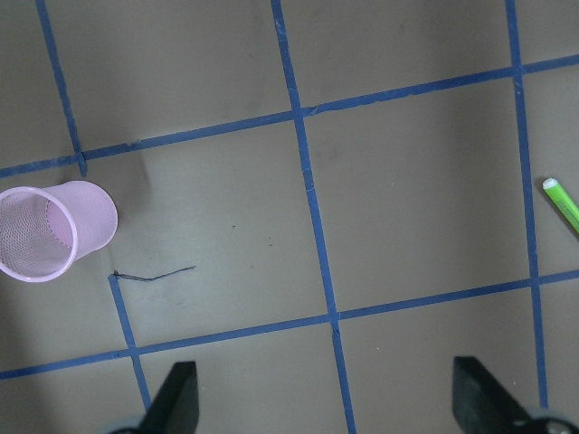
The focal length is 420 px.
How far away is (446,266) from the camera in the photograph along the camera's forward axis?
0.485 m

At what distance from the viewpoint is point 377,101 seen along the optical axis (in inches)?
17.79

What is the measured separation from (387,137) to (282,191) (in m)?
0.130

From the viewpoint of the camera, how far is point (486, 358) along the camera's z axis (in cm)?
50.6

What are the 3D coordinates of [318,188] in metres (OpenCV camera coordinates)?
(0.027, -0.029, 0.470)

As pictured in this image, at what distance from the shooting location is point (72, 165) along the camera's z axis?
466mm

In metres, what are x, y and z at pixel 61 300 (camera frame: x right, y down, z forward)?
(-0.277, 0.103, 0.496)

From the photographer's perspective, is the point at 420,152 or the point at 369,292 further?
the point at 369,292

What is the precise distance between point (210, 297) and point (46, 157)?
0.790 feet

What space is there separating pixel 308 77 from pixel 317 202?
0.445 feet

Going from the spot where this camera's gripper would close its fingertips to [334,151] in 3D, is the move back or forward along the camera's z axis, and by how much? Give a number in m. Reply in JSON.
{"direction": "forward", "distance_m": 0.302}

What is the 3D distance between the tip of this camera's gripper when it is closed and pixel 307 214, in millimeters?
321

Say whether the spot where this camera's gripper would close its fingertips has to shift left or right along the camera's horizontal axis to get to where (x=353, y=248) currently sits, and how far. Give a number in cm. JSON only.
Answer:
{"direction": "right", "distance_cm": 5.6}

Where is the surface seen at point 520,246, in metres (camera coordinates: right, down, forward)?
(0.259, 0.037, 0.480)

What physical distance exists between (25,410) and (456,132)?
620 mm

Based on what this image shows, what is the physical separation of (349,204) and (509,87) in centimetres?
21.2

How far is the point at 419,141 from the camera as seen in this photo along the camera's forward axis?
45.9 centimetres

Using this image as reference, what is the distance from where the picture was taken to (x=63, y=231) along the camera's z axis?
1.513 ft

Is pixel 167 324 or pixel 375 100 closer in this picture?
pixel 375 100

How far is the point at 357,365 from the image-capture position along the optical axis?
509 millimetres

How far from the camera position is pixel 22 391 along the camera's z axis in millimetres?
518

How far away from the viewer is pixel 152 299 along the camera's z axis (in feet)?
1.622

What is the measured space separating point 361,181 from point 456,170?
0.106m

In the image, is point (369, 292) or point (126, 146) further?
point (369, 292)

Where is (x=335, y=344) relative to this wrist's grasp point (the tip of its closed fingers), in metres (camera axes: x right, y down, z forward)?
(0.038, 0.098, 0.344)
